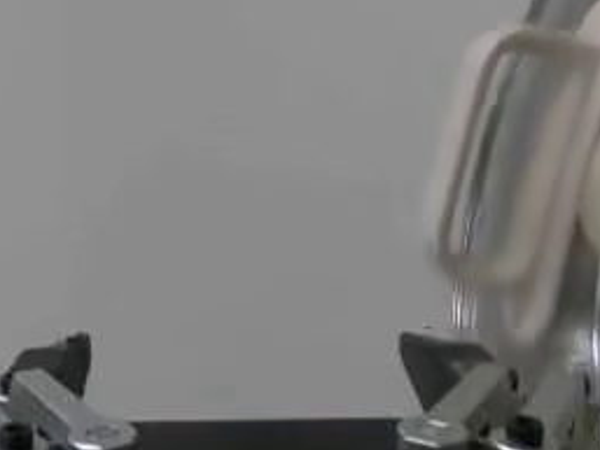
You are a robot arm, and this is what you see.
the surface at (180,290) z distance from camera	0.596m.
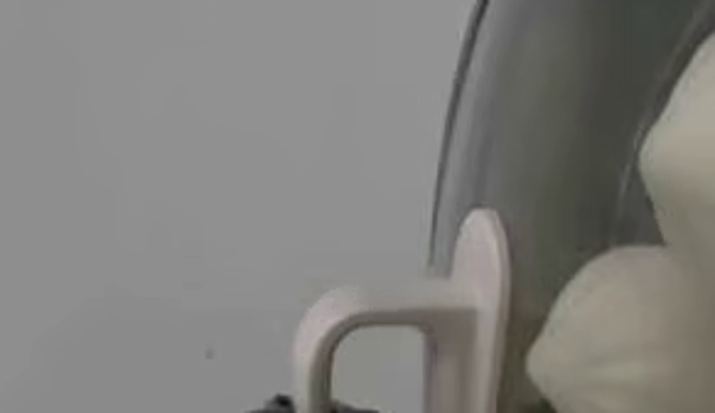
the surface at (399,276) z distance from camera	0.525m.
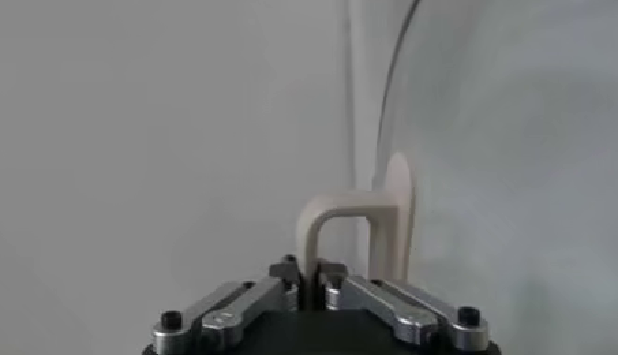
the surface at (493,93) z distance from camera	0.274m.
